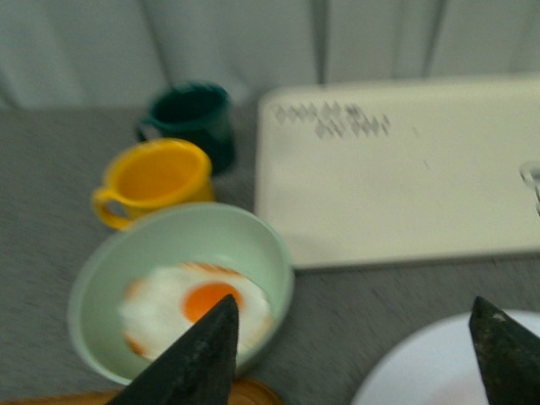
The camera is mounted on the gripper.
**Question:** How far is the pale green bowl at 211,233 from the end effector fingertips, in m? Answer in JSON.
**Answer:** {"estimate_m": 0.210}

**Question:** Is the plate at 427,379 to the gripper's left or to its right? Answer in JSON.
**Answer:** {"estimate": "right"}

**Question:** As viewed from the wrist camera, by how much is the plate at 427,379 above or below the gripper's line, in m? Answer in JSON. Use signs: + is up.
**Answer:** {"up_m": -0.119}

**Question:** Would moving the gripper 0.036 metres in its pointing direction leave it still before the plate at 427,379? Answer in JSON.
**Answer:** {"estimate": true}

